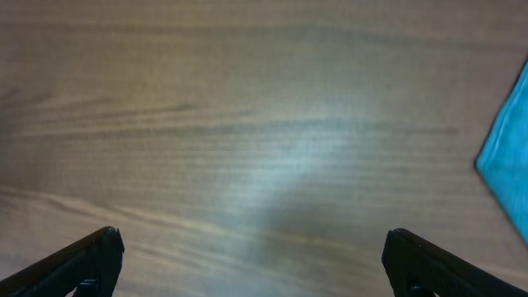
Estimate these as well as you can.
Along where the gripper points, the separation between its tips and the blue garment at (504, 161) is 147 millimetres.
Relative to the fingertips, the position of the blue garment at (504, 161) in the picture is higher.
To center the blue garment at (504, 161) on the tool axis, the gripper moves 223 millimetres to the right and 49 millimetres down.
